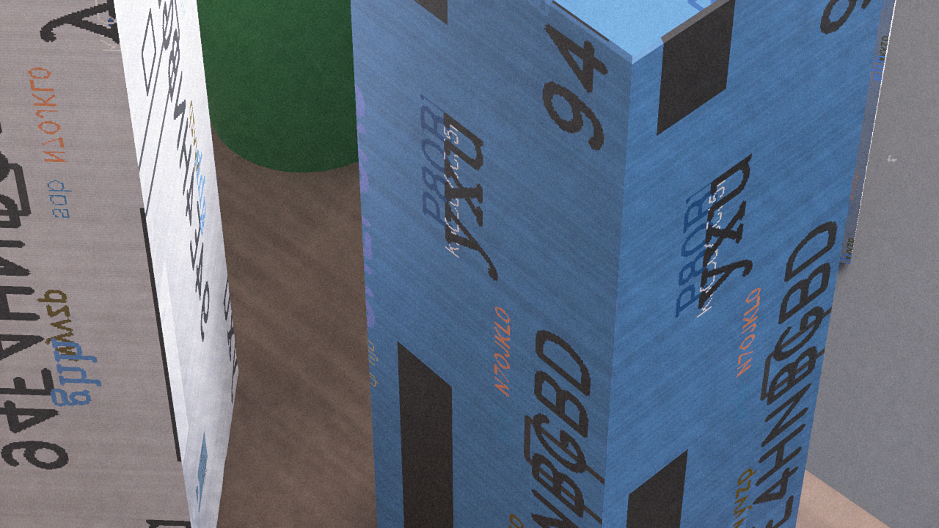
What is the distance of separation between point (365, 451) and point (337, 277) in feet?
0.194

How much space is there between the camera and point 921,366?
0.627m

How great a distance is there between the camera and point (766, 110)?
433mm

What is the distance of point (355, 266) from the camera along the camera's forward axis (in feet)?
2.127

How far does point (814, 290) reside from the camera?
49.2cm

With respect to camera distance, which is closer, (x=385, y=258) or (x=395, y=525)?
(x=385, y=258)

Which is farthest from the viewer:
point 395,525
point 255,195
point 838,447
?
point 255,195

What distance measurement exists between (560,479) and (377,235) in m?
0.062

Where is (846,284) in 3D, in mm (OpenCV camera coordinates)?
(100, 5, 646)

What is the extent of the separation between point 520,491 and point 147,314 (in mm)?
85

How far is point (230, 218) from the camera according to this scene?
0.660 metres

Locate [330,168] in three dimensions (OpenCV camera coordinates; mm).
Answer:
(-38, -26, 672)

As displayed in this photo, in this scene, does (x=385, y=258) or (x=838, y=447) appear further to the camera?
(x=838, y=447)

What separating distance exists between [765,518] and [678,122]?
158mm

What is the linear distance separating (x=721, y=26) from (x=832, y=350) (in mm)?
240

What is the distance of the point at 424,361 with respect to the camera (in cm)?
50.7

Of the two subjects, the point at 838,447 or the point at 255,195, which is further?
the point at 255,195

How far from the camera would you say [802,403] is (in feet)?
1.711

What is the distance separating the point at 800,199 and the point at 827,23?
45 millimetres

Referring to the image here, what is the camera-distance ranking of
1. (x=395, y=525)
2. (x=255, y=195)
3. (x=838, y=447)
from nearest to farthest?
(x=395, y=525)
(x=838, y=447)
(x=255, y=195)

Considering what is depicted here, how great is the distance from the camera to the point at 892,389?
62.2 centimetres

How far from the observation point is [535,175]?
0.433 metres

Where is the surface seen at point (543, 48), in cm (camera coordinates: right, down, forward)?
(1.3, -3.6, 40.9)
